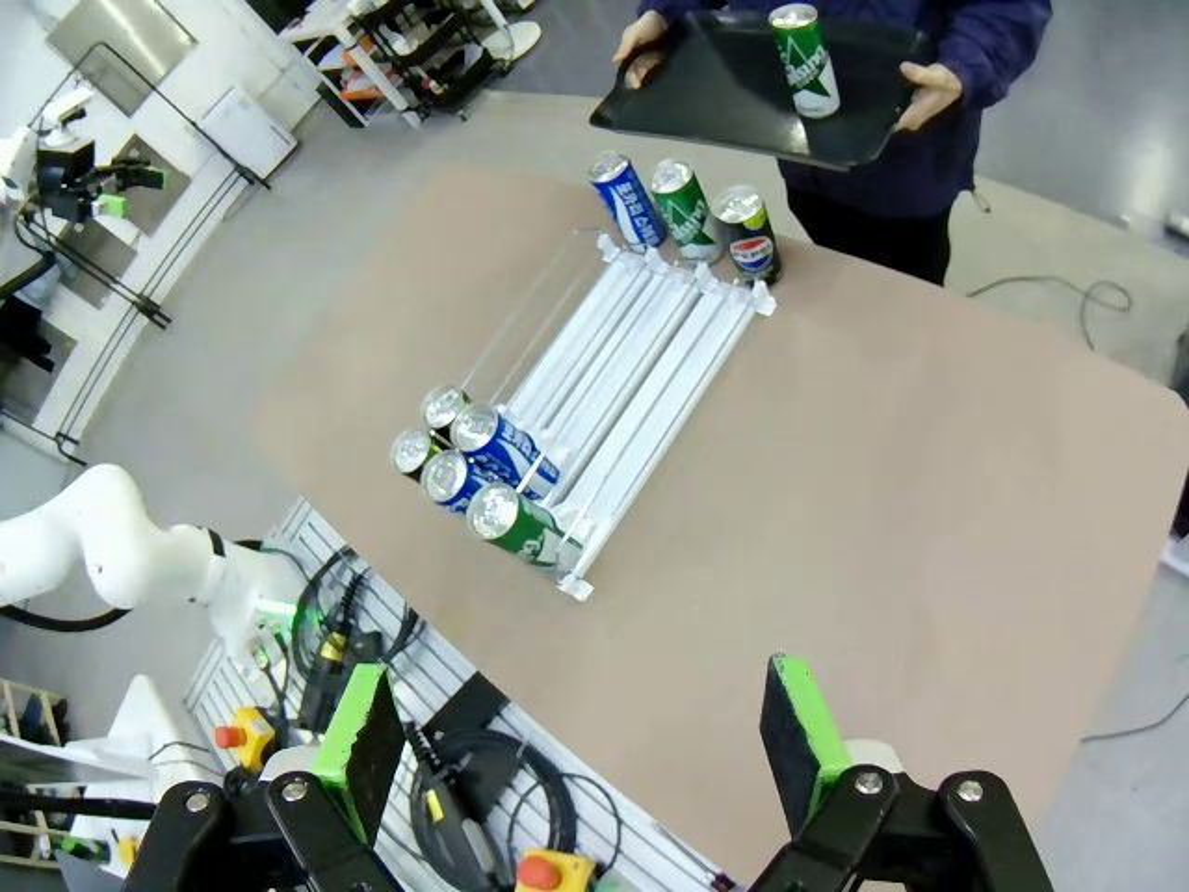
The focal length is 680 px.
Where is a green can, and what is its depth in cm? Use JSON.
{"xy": [502, 515], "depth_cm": 57.2}
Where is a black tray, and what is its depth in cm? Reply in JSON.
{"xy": [719, 91], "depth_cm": 68.3}
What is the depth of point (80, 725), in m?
2.516
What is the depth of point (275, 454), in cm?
97.7
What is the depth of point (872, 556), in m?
0.565
